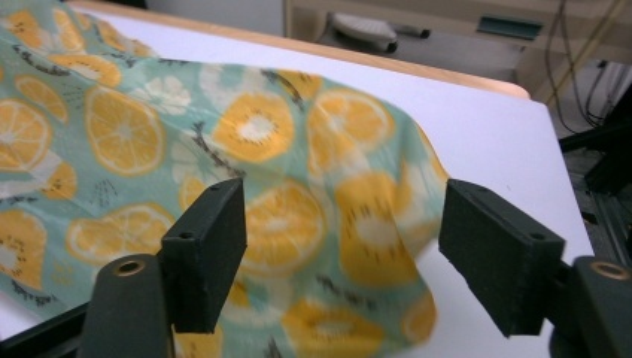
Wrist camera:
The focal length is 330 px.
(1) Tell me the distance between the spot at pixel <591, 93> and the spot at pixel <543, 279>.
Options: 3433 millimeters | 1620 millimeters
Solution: 1620 millimeters
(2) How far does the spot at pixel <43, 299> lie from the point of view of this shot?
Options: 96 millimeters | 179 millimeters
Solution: 179 millimeters
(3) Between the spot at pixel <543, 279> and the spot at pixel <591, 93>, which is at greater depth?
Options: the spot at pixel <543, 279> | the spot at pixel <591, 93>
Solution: the spot at pixel <591, 93>
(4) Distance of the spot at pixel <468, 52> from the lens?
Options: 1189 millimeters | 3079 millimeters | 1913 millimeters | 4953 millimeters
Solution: 1913 millimeters
